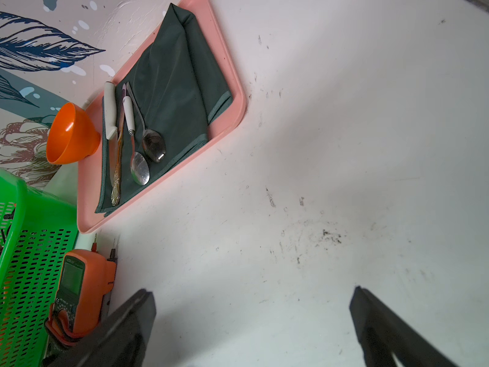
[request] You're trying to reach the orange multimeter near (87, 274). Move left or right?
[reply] left
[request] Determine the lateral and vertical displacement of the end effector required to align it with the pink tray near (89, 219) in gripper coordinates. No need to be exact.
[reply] 0.30 m left, 0.14 m down
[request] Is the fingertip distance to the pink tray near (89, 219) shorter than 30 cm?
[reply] no
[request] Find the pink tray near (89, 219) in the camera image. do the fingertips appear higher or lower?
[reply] lower
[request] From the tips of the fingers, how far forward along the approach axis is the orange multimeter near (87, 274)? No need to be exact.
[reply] 0.13 m
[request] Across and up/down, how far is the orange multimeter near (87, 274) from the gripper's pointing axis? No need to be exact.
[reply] 0.22 m left, 0.14 m down
